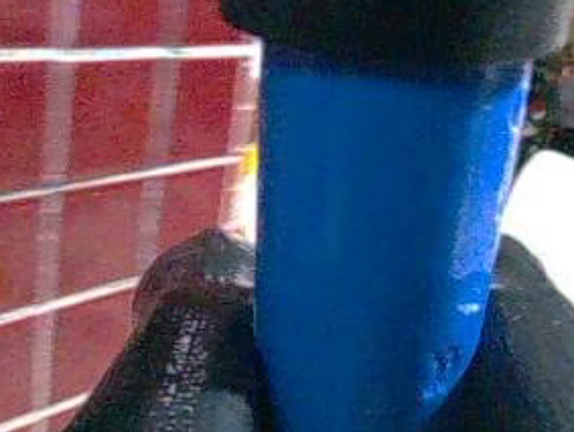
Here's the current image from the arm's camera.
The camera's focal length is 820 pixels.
- Could you figure out which of the blue broom at <378, 282> and point <21, 78> is farther away? Answer in a sentence.
- Of the blue broom at <378, 282> and point <21, 78>, the camera is farther from point <21, 78>.
- Could you figure out which of point <13, 264> and point <236, 155> is farther away? Answer in a sentence.
- Of point <13, 264> and point <236, 155>, the camera is farther from point <236, 155>.
- Could you figure out which of point <536, 410> and point <199, 51> is farther away? Answer in a sentence.
- Of point <536, 410> and point <199, 51>, the camera is farther from point <199, 51>.
- How far off is point <489, 272> from whoever took this picture? Report lengths in millimeters. A rough figure will do. Tell me briefly.
- The distance from the camera to point <489, 272> is 65 mm.
